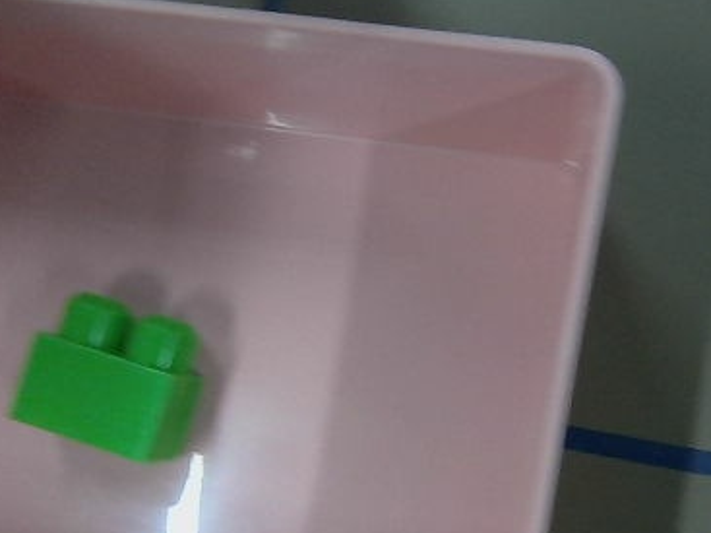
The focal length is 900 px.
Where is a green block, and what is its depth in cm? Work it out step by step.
Location: (109, 384)
Edge pixels: (93, 444), (132, 318)
Apparent size = √((132 - 93)² + (444 - 318)²) = 132 px
Actual size ≈ 5.6 cm
Depth = focal length · actual size / apparent size = 900 · 5.6 / 132 = 38.2 cm
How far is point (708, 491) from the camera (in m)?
0.372
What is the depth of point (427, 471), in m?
0.383
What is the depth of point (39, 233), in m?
0.402
